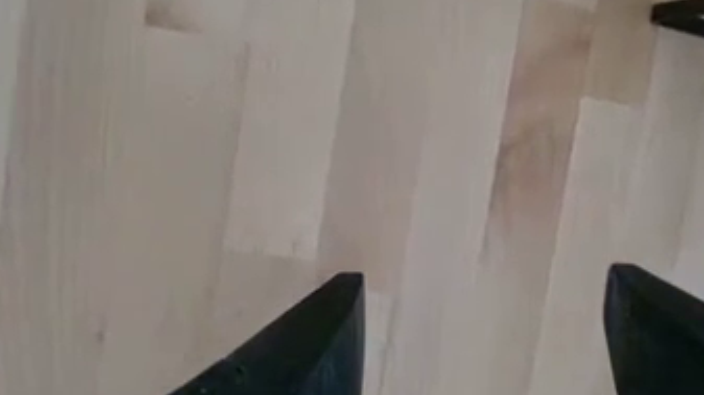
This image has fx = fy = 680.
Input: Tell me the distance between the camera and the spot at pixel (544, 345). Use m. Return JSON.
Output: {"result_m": 0.394}
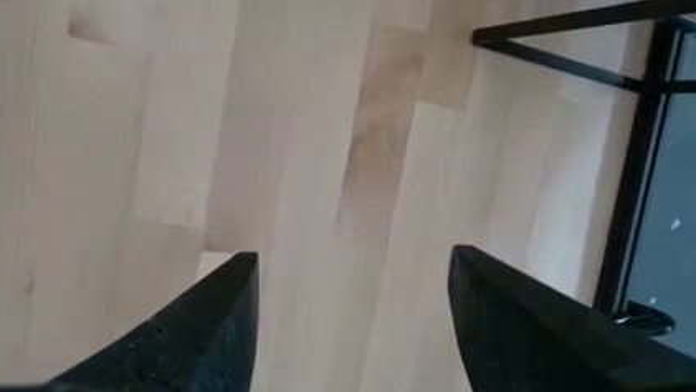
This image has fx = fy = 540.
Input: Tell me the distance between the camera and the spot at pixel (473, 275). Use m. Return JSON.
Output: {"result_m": 0.096}
